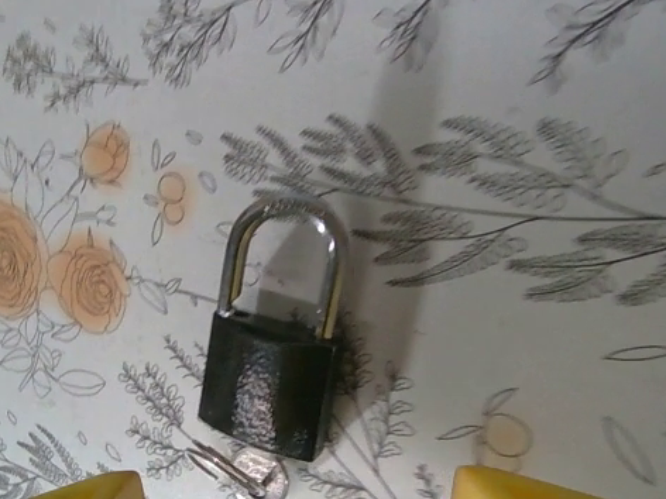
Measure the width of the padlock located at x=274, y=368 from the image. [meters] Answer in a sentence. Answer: Edge to edge, the padlock located at x=274, y=368 spans 0.028 m.
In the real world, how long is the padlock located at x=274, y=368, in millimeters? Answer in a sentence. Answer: A ruler laid along the padlock located at x=274, y=368 would read about 58 mm.
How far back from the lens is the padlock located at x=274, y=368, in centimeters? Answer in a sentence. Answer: Along the camera's viewing axis, the padlock located at x=274, y=368 is 12.1 cm out.
